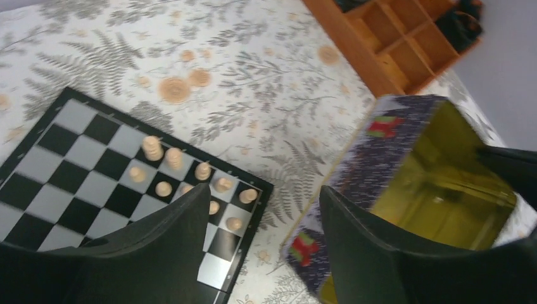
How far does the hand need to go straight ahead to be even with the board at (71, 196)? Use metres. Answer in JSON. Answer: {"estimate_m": 0.072}
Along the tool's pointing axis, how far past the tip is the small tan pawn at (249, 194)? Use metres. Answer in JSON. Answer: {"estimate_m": 0.095}
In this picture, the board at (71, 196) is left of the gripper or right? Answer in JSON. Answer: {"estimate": "left"}
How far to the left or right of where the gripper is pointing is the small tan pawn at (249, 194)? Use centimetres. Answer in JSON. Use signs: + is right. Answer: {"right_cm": -2.3}
